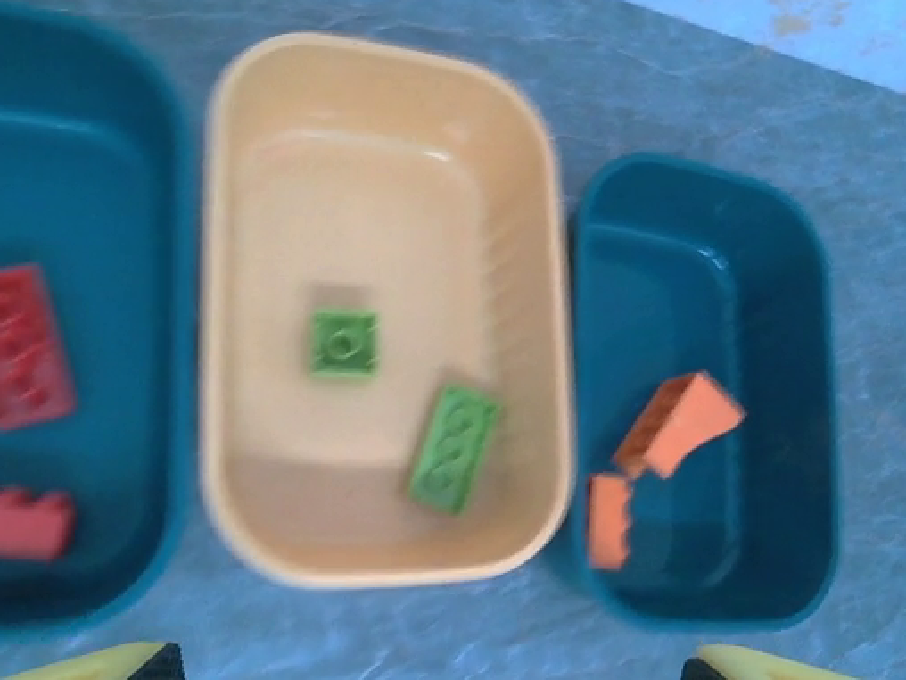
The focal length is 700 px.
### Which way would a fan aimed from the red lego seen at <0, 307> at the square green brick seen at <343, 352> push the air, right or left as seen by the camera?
right

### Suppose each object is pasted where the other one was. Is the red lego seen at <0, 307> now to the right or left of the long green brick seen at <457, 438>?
right

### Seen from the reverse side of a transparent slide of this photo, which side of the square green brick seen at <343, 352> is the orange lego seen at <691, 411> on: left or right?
left

